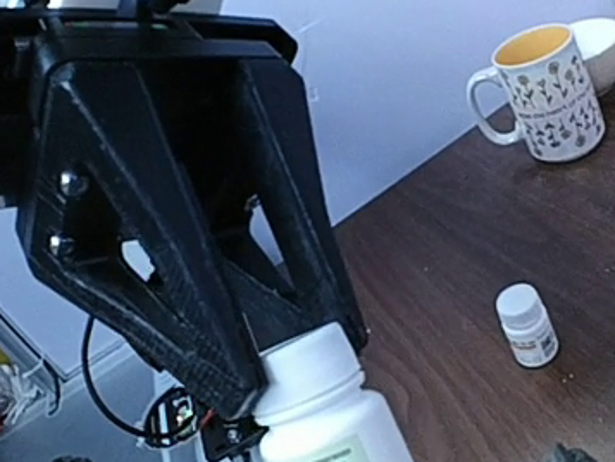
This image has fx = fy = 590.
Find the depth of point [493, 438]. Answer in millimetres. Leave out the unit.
368

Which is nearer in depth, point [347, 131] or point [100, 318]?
point [100, 318]

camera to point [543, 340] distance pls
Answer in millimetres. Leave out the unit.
379

